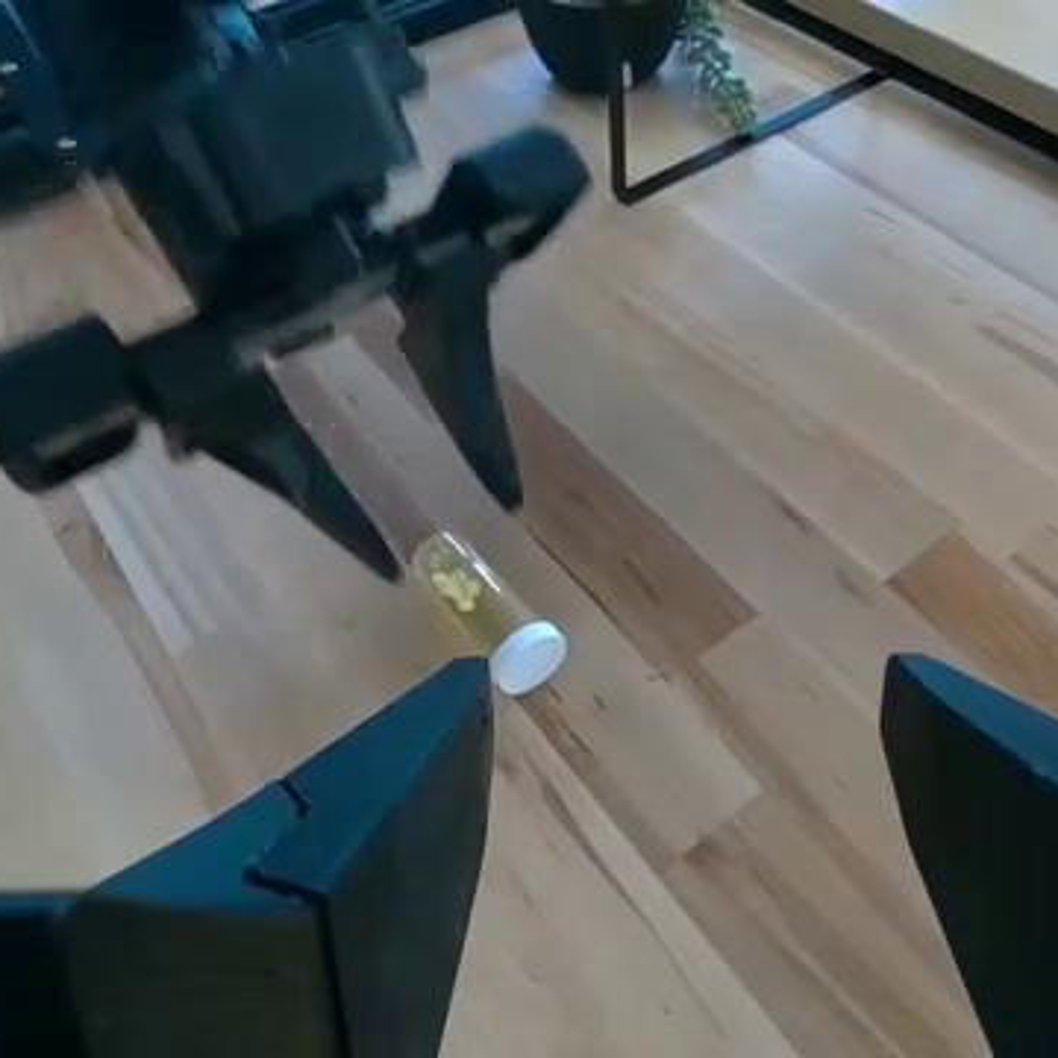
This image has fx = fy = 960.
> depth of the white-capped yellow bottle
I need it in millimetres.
341 millimeters.
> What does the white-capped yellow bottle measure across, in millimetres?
25 millimeters.
